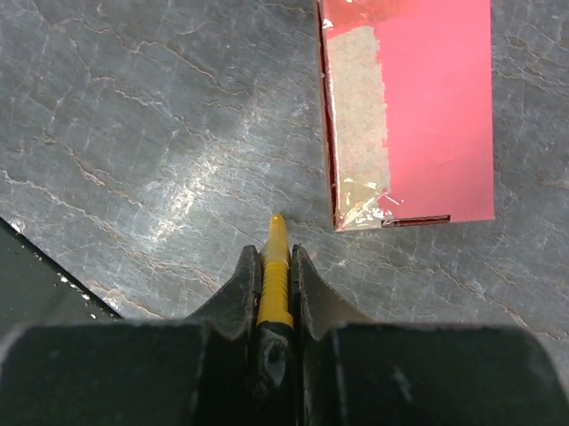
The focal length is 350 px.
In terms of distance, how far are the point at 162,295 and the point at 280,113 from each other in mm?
138

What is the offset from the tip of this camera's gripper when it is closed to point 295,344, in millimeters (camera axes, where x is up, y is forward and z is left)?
(-13, -66, -5)

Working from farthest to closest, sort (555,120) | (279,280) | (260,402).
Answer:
1. (555,120)
2. (279,280)
3. (260,402)

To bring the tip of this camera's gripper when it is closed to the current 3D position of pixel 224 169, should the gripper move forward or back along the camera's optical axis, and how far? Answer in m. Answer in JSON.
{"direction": "forward", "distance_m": 0.062}

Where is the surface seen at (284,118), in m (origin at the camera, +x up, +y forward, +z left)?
(0.056, 0.203, -0.001)

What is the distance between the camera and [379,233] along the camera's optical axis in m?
0.206

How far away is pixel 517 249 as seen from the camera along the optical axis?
0.655ft

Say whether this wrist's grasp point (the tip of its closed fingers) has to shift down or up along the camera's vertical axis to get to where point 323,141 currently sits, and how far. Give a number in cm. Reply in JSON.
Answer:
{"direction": "up", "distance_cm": 6.0}

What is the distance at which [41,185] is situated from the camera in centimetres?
22.5

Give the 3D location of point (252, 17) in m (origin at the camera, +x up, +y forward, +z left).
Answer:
(0.112, 0.197, 0.018)

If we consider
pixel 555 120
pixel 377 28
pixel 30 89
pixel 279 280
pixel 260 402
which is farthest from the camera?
pixel 30 89

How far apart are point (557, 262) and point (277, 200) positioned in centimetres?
16.6

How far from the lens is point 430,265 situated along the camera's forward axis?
0.206 meters

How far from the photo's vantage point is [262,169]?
0.209 meters

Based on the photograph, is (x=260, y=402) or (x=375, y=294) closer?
(x=260, y=402)

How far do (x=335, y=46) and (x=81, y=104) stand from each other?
0.159 meters

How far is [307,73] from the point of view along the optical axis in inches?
7.81

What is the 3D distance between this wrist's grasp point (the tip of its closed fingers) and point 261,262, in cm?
2.1

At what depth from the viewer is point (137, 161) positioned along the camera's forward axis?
21.6cm

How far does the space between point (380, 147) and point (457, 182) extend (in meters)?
0.042

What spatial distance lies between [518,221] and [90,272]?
268mm

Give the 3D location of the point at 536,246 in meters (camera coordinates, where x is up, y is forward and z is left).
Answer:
(-0.019, 0.198, -0.146)

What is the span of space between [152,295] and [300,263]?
0.142m

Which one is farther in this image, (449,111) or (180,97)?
(180,97)

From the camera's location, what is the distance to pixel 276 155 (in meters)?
0.207

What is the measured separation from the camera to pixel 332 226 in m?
0.209

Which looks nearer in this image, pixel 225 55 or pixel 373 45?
pixel 373 45
